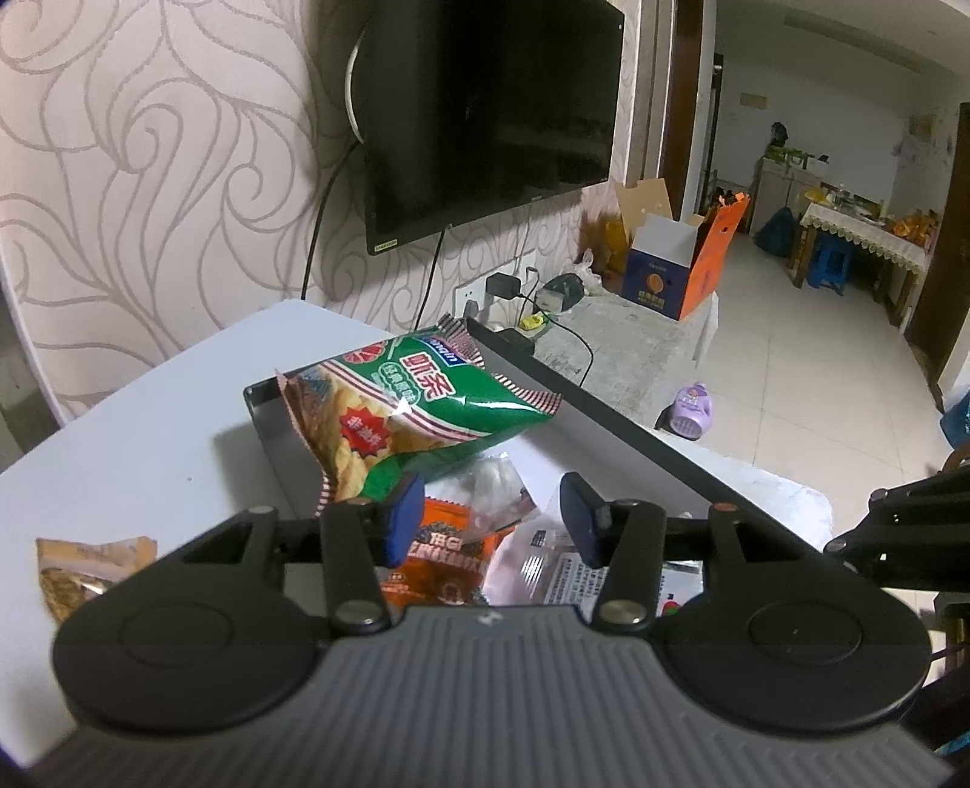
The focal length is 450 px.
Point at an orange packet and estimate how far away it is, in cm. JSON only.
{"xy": [442, 570], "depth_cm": 17.5}
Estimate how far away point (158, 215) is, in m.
0.365
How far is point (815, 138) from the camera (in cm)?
336.3
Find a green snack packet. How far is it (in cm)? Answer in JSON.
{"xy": [379, 411], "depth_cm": 19.8}
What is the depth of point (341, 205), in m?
0.587
